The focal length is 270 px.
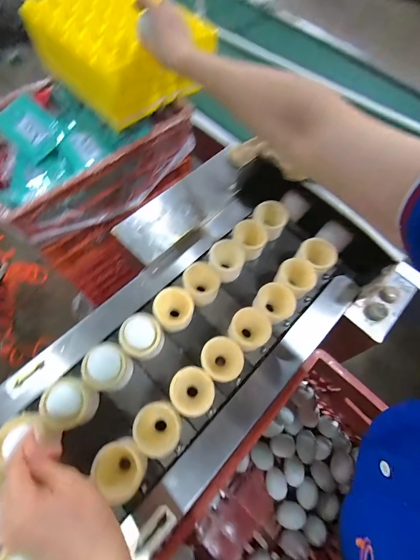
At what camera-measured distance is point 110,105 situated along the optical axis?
62.6 centimetres

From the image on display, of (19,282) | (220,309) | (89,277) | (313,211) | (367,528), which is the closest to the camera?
(367,528)

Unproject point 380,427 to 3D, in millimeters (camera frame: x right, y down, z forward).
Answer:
(162, 140, 252)

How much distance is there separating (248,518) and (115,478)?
0.39 m

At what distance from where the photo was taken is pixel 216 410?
398 millimetres

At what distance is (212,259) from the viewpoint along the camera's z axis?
0.49 metres

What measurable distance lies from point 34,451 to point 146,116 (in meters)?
0.70

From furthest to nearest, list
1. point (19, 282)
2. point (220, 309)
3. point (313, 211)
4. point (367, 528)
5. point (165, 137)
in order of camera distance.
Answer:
1. point (19, 282)
2. point (165, 137)
3. point (313, 211)
4. point (220, 309)
5. point (367, 528)

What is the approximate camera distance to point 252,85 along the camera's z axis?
39.4 cm

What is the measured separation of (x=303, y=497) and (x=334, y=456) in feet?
0.34

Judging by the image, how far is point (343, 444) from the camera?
580 mm

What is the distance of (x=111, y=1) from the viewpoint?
624mm

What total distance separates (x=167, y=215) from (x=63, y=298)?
3.729 ft

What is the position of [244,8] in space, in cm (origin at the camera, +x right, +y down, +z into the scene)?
(17.7, -138.2, 135.4)

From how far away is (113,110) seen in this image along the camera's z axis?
0.64 metres

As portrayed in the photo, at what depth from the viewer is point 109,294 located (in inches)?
35.86

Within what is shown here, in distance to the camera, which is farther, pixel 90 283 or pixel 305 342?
pixel 90 283

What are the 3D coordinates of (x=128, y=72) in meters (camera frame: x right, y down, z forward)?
(-0.174, -0.443, 0.570)

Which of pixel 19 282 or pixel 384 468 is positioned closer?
pixel 384 468

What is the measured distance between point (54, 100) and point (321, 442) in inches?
40.73

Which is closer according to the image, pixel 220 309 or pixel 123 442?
pixel 123 442

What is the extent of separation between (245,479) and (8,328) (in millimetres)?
1300

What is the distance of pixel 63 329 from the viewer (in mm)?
1437
